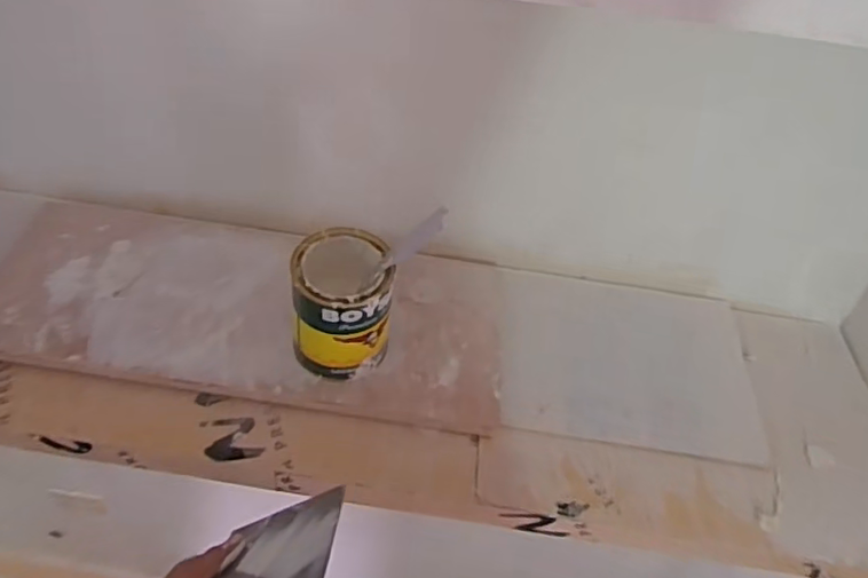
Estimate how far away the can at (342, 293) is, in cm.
71.1
